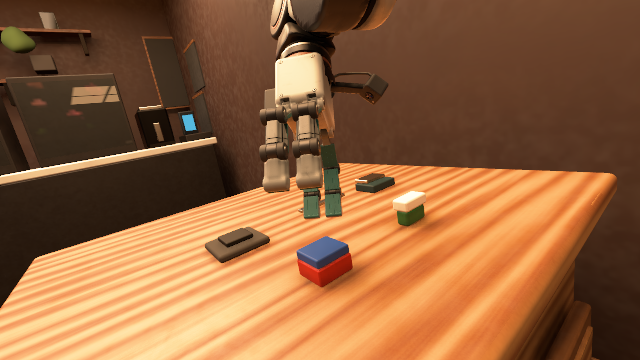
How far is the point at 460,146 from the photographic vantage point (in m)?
1.142

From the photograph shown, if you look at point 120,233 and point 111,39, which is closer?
point 120,233

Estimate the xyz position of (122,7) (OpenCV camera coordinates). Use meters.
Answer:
(-2.518, -2.200, 3.562)

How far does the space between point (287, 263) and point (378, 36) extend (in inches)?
47.93

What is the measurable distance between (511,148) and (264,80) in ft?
5.896

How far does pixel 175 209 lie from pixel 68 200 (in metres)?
0.825

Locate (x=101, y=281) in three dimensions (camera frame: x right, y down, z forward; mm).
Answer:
(-394, 183, 503)

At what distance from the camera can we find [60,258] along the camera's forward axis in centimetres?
66.2

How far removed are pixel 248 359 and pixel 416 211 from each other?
36.1 cm

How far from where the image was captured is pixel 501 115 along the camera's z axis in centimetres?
99.7

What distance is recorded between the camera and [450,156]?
3.892ft

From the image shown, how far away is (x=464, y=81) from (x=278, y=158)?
1079 millimetres

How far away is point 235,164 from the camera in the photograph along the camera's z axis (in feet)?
10.655

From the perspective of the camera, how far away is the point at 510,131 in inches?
38.92

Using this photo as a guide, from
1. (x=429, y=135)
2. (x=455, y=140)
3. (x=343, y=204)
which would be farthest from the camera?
(x=429, y=135)

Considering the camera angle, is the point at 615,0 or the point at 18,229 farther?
the point at 18,229

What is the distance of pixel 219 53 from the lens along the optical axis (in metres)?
2.764

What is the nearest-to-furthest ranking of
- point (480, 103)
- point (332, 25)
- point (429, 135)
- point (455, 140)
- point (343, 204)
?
point (332, 25)
point (343, 204)
point (480, 103)
point (455, 140)
point (429, 135)

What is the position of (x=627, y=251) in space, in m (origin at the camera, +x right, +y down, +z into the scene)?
(0.919, 0.214, 0.835)

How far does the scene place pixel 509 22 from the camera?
0.909 meters

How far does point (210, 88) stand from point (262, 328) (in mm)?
3375

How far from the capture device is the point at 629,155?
77.9 centimetres
